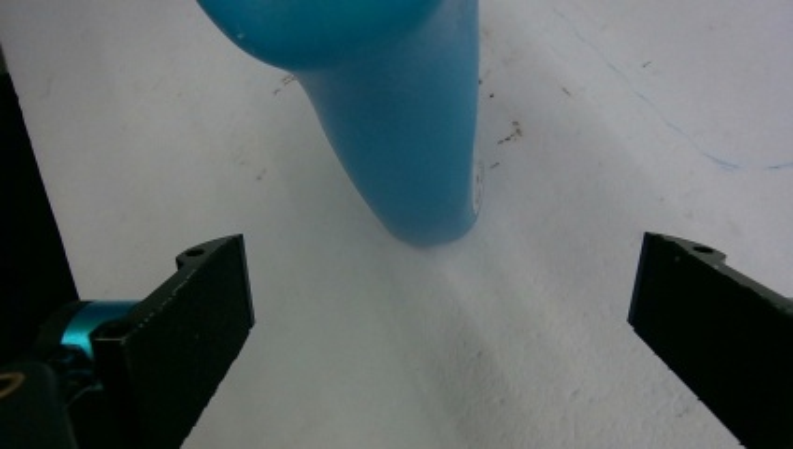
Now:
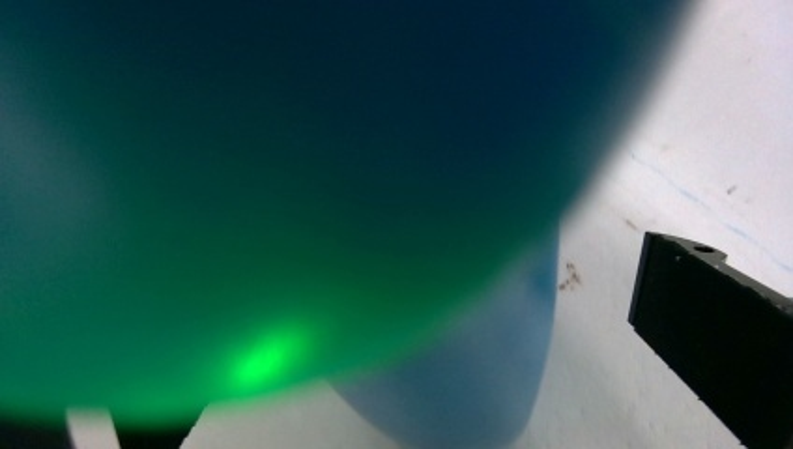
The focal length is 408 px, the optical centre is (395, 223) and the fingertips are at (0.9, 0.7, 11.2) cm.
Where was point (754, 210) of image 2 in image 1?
[659, 81]
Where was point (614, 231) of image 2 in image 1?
[551, 95]
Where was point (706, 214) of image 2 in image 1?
[623, 83]
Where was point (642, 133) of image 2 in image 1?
[584, 11]
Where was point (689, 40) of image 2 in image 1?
out of view
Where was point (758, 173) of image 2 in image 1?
[670, 50]
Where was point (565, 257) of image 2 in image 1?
[512, 116]
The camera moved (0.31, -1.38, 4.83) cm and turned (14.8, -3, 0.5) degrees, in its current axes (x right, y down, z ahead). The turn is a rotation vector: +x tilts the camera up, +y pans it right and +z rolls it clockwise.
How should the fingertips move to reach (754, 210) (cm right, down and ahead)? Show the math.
In image 1: (659, 81)
Lens distortion: small
Without the rotation = (659, 81) rotated by (-14.8, 3, -0.5) degrees = (674, 187)
Parallax in x = 674 - 754 = -80 px
Pixels from centre = 674 - 395 = 279 px
Depth = (focal length * move right - pixels from centre * move ahead) / parallax = (408 * 0.31 - 279 * 4.83) / (-80) = (126.48 - 1347.57) / (-80) = -1221.09 / (-80) = 15.3 cm
Right of the camera = (x - centre x) * depth / focal length = (754 - 395) * 15.3 / 408 = 13.5 cm
Down from the camera = (y - centre y) * depth / focal length = (210 - 223) * 15.3 / 408 = -0.5 cm
From the fingertips = (right, down, depth) - fingertips = (13.5, -0.5, 15.3) - (0.9, 0.7, 11.2) = (12.6, -1.2, 4.1) cm
Between the fingers? no
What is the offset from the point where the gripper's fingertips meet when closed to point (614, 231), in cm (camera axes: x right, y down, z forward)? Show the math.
In image 1: (551, 95)
Lens distortion: small
Without the rotation = (551, 95) rotated by (-14.8, 3, -0.5) degrees = (568, 202)
Parallax in x = 568 - 614 = -46 px
Pixels from centre = 568 - 395 = 173 px
Depth = (focal length * move right - pixels from centre * move ahead) / parallax = (408 * 0.31 - 173 * 4.83) / (-46) = (126.48 - 835.59) / (-46) = -709.11 / (-46) = 15.4 cm
Right of the camera = (x - centre x) * depth / focal length = (614 - 395) * 15.4 / 408 = 8.3 cm
Down from the camera = (y - centre y) * depth / focal length = (231 - 223) * 15.4 / 408 = 0.3 cm
From the fingertips = (right, down, depth) - fingertips = (8.3, 0.3, 15.4) - (0.9, 0.7, 11.2) = (7.4, -0.4, 4.2) cm
Between the fingers? no
